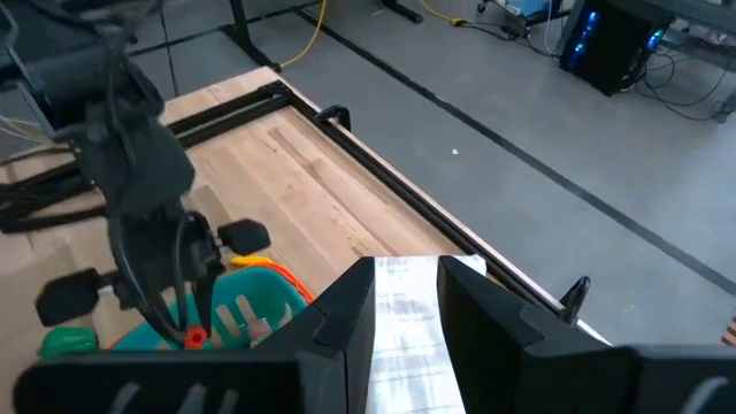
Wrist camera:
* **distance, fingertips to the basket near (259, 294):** 446mm
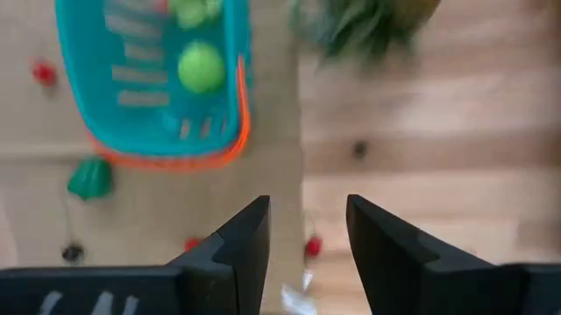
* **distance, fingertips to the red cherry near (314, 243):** 246mm
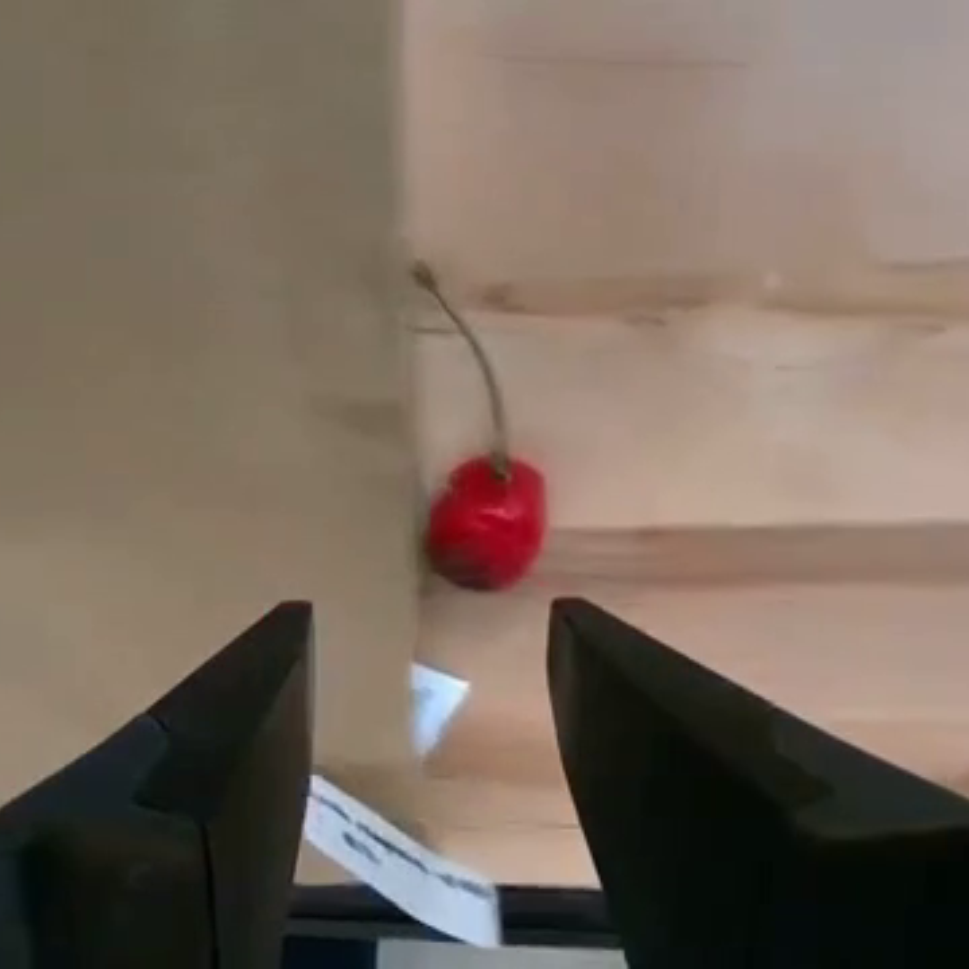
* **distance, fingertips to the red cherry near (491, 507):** 33mm
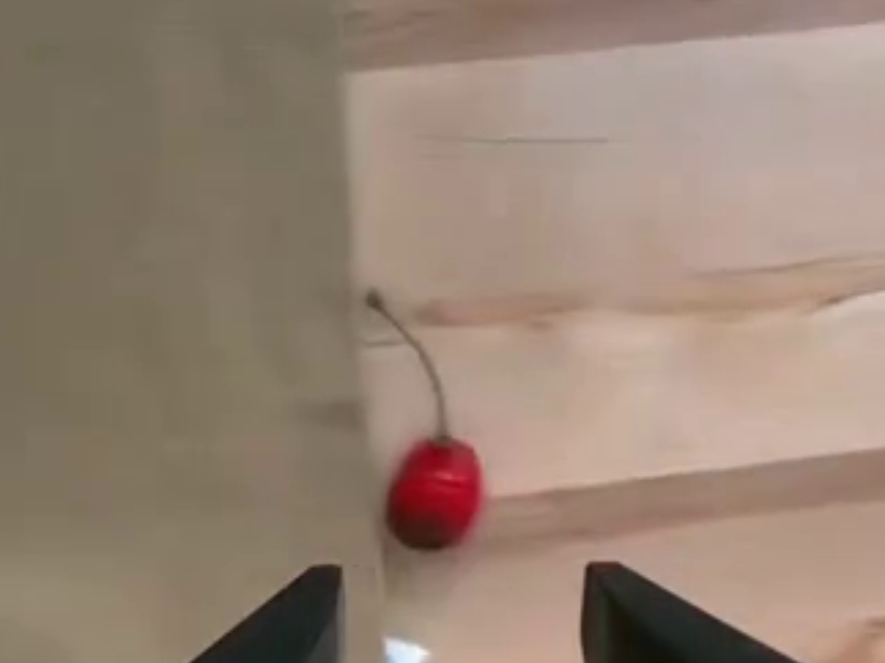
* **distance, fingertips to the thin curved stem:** 86mm
